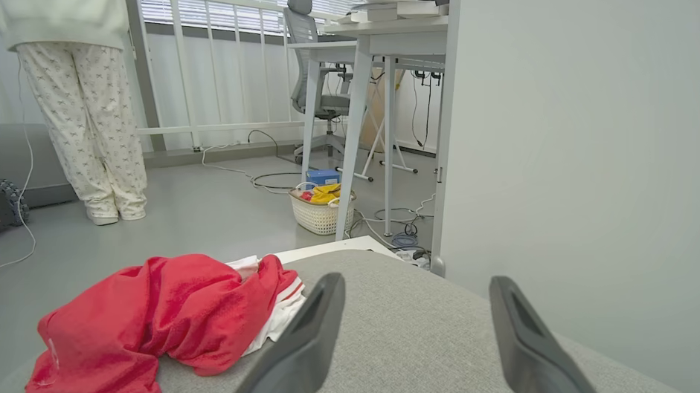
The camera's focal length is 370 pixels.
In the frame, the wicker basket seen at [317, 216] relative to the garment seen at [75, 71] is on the right.
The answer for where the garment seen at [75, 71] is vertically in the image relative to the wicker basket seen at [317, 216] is up.
